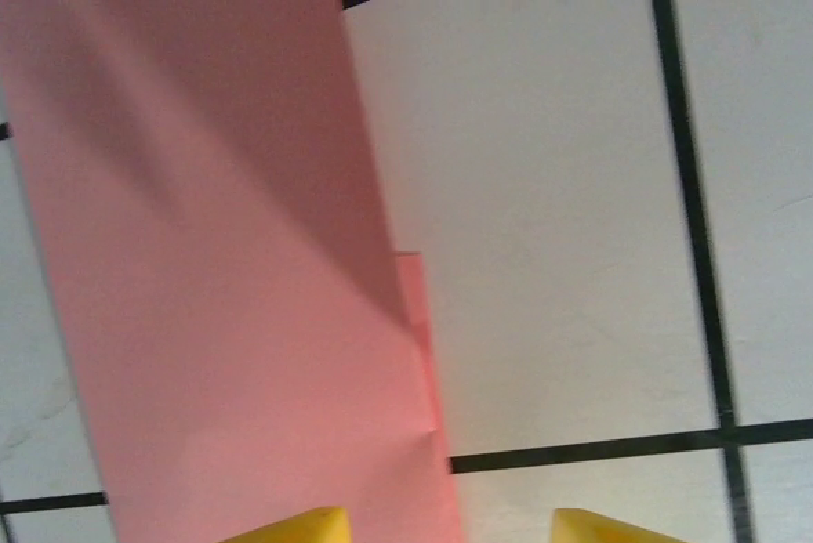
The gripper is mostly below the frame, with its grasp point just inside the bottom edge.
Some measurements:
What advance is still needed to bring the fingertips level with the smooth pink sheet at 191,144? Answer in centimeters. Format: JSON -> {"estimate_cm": 6.2}
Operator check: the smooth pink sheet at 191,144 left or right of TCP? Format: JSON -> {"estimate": "left"}
